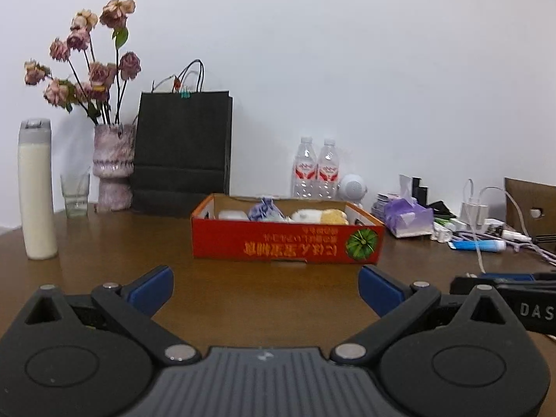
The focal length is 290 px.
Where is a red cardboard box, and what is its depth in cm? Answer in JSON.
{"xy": [355, 243], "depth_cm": 46.7}
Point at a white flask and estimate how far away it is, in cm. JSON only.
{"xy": [35, 132], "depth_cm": 33.3}
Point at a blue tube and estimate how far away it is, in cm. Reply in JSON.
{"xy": [494, 246], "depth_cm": 51.4}
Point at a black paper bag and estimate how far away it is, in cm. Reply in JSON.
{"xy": [182, 155], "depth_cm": 70.5}
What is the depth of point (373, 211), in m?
0.83
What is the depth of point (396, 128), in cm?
81.3
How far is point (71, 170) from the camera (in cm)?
81.8
